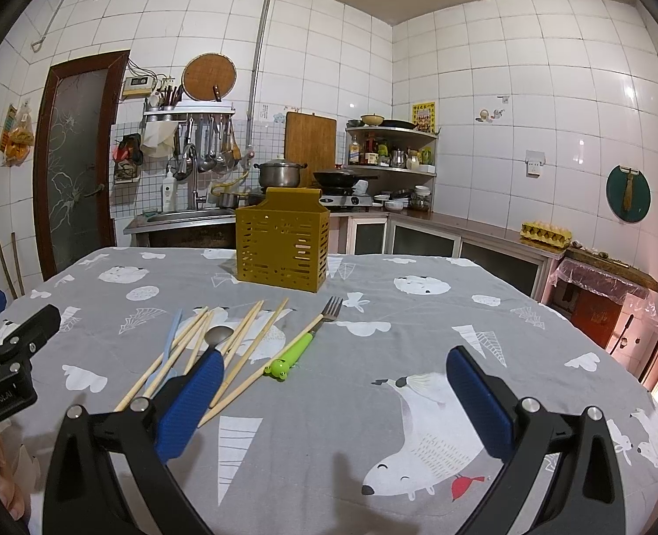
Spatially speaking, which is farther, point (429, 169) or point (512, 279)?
point (429, 169)

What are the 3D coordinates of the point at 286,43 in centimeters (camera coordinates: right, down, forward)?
(-33.0, -169.2, 149.6)

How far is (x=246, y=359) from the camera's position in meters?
0.262

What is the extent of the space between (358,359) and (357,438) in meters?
0.105

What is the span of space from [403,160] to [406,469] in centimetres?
210.4

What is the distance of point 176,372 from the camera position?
0.735 ft

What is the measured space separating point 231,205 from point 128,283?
123.2 cm

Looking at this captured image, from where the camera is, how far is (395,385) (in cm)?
23.6

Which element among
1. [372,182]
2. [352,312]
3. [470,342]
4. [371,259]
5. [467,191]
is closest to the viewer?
[470,342]

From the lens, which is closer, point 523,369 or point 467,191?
point 523,369

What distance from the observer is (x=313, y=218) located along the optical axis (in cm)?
41.4

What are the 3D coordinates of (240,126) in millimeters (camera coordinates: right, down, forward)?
(-593, -937, 1559)

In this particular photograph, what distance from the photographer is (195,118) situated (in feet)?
4.365

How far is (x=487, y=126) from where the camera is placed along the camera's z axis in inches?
59.30

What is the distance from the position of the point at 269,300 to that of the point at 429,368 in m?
0.248

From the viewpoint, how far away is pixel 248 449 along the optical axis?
0.158 meters

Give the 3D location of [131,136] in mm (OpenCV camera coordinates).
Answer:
(-1162, -769, 1131)

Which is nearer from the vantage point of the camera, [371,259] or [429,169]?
[371,259]

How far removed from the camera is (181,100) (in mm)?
1267

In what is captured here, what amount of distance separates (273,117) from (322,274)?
5.406 feet

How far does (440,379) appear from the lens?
0.241 m

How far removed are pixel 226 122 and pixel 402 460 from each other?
183.1 centimetres

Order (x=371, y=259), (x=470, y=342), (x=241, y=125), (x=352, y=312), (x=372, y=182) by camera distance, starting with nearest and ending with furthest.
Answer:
(x=470, y=342)
(x=352, y=312)
(x=371, y=259)
(x=241, y=125)
(x=372, y=182)
